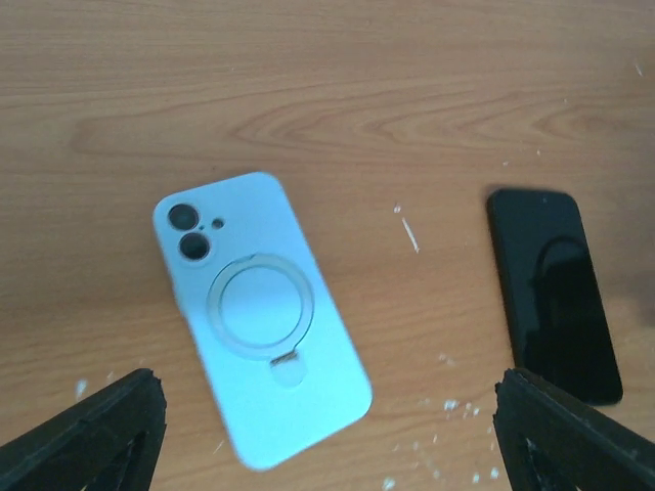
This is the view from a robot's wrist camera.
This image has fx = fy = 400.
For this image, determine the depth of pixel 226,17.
The depth of pixel 226,17 is 28.6 cm.
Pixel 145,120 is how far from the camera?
The depth of pixel 145,120 is 24.6 cm.
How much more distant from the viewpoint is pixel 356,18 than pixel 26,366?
Pixel 356,18 is more remote from the camera than pixel 26,366 by 12.4 cm.
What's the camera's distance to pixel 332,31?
Pixel 332,31 is at a depth of 30.5 cm.
